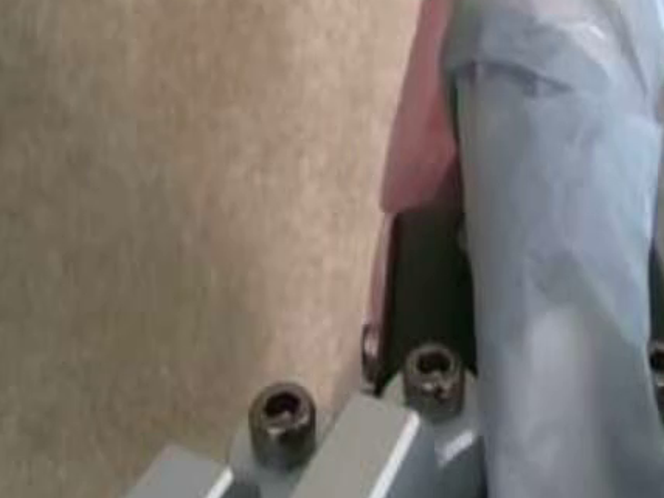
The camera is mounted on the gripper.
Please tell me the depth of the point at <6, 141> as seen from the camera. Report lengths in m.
It's roughly 0.470 meters from the lens.

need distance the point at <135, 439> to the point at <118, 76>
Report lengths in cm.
It comes to 17.9 centimeters.

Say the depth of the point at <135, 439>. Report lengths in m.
0.498 meters or so.

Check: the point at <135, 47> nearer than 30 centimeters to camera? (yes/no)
No

